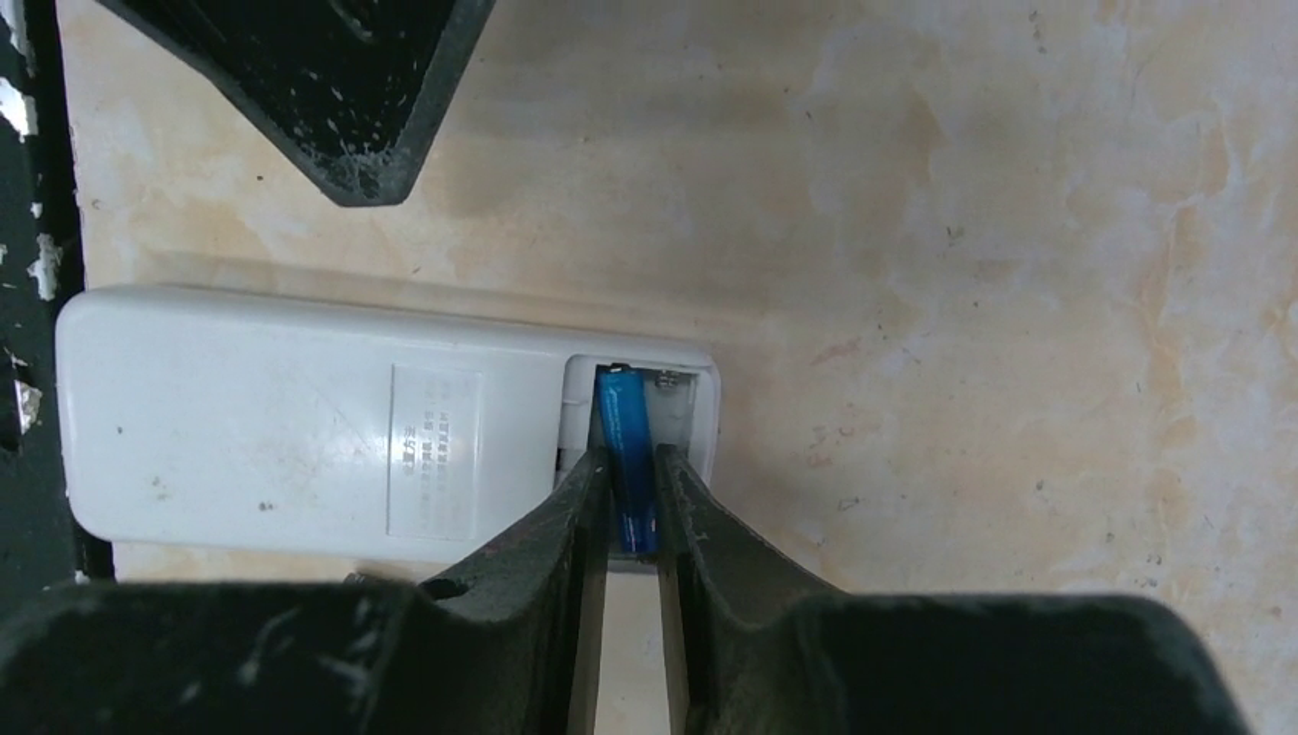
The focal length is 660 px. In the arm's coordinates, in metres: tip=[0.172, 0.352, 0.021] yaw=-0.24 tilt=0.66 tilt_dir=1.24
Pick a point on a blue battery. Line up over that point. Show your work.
Blue battery: at (619, 383)
Where the gripper would land: (631, 463)
Offset right in the image ≈ -0.003 m
Offset up in the image ≈ 0.019 m
Image right, in the arm's axes = (cos(yaw), sin(yaw)) = (cos(-0.24), sin(-0.24)) = (0.971, -0.238)
Image up, in the arm's axes = (-sin(yaw), cos(yaw)) = (0.238, 0.971)
Move = offset right * image right + offset up * image up = -0.003 * (0.971, -0.238) + 0.019 * (0.238, 0.971) = (0.002, 0.019) m
Goal = tip + move = (0.172, 0.352) + (0.002, 0.019) = (0.174, 0.371) m
Distance to move = sqrt(0.002^2 + 0.019^2) = 0.019 m
Lined up before the move (within 0.02 m)? 0.019 < 0.02, so yes
